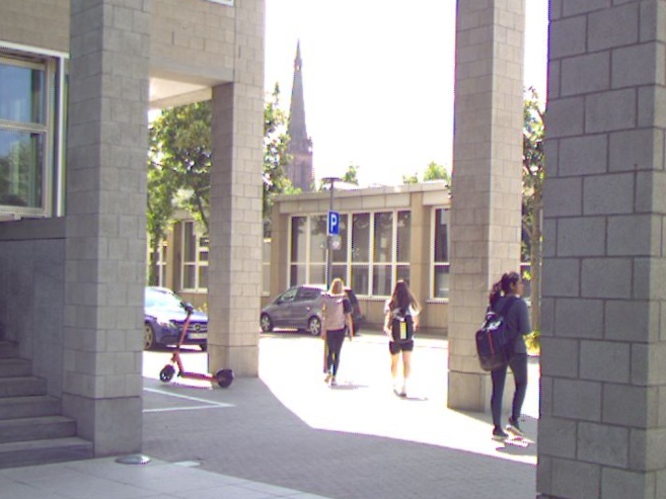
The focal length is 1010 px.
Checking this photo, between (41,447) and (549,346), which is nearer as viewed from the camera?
(549,346)

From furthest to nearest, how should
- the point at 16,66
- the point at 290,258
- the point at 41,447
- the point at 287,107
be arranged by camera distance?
1. the point at 290,258
2. the point at 287,107
3. the point at 16,66
4. the point at 41,447

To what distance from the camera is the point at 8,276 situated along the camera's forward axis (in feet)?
33.6

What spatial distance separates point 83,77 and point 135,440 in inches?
127

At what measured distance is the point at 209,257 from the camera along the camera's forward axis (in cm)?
1687

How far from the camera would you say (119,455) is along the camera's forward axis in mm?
8936

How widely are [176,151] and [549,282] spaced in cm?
3129

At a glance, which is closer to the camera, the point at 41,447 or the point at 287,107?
the point at 41,447

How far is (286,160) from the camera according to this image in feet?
119

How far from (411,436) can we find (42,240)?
4.02m

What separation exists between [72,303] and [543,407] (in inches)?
210

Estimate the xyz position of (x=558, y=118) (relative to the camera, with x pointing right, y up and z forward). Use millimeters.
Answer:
(1168, 650, 5297)

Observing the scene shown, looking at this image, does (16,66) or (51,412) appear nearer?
(51,412)

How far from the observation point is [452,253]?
12.9m

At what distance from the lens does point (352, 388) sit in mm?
15106

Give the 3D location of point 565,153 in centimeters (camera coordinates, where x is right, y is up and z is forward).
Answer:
(119, 47, 525)

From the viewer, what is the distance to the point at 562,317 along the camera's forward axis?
5.23 metres

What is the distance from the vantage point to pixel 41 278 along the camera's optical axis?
9.70 metres

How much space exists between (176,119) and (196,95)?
17.5m

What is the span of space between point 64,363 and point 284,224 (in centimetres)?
3063

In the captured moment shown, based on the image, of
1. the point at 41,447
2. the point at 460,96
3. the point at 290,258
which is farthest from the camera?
the point at 290,258

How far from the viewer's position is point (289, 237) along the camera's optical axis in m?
40.0

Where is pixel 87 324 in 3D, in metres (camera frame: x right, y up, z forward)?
(-2.21, -0.65, 8.99)
